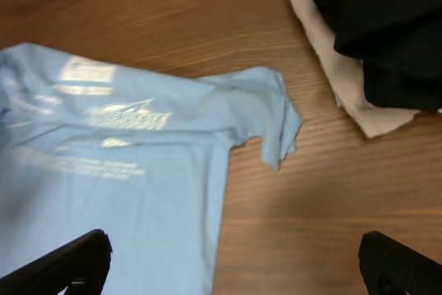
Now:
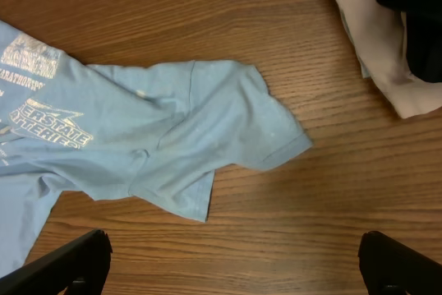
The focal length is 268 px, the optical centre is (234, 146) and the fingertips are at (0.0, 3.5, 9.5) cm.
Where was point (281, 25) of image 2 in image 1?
[273, 65]
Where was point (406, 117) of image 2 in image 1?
[371, 136]
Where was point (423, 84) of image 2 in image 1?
[380, 110]
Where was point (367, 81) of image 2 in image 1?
[341, 109]
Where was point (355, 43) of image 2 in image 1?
[329, 79]
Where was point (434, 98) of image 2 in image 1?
[390, 121]
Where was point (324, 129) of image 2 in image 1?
[308, 148]
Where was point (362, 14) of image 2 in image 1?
[333, 58]
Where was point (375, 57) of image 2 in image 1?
[344, 90]
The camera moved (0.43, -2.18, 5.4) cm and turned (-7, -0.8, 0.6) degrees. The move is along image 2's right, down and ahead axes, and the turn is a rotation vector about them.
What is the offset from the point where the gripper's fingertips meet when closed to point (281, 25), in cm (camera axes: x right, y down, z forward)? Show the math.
Same point in image 1: (273, 65)
Lens distortion: small
Without the rotation = (273, 65) rotated by (7, 0.8, -0.6) degrees = (278, 27)
Shift in x = 278 - 281 = -3 px, too small to triangulate
Estimated depth ~ 27.5 cm
Right of the camera = (x - centre x) * depth / focal length = (281 - 234) * 27.5 / 268 = 4.8 cm
Down from the camera = (y - centre y) * depth / focal length = (25 - 146) * 27.5 / 268 = -12.4 cm
From the fingertips = (right, down, depth) - fingertips = (4.8, -12.4, 27.5) - (0.0, 3.5, 9.5) = (4.8, -15.9, 18.0) cm
Between the fingers? no
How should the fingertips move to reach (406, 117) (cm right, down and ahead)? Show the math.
Same point in image 1: (371, 136)
Lens distortion: small
Without the rotation = (371, 136) rotated by (7, 0.8, -0.6) degrees = (377, 101)
Shift in x = 377 - 406 = -29 px
Pixels from centre = 377 - 234 = 143 px
Depth = (focal length * move right - pixels from centre * move ahead) / shift = (268 * 0.43 - 143 * 5.4) / (-29) = (115.24 - 772.2) / (-29) = -656.96 / (-29) = 22.7 cm
Right of the camera ~ 14.8 cm
Down from the camera ~ -2.5 cm
From the fingertips = (right, down, depth) - fingertips = (14.8, -2.5, 22.7) - (0.0, 3.5, 9.5) = (14.8, -6.0, 13.2) cm
Between the fingers? no
